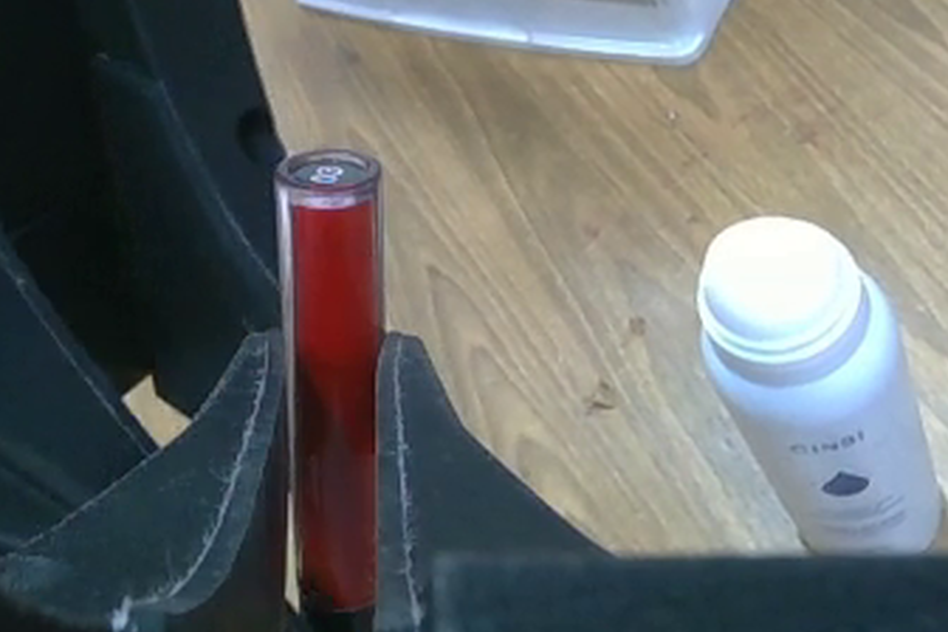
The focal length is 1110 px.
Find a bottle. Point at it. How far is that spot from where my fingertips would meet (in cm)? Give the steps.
Where the fingertips would meet: at (340, 364), depth: about 14.9 cm
Bottle: at (808, 368), depth: about 23.0 cm
Ahead = object depth - fingertip depth = 23.0 - 14.9 = 8.1 cm
Right of the fingertips: about 9.4 cm
Down from the fingertips: about 1.2 cm
Total distance = sqrt(ahead^2 + right^2 + down^2) = sqrt(8.1^2 + 9.4^2 + 1.2^2) = 12.5 cm
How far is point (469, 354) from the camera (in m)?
0.435
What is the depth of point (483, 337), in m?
0.437
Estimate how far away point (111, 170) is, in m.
0.181
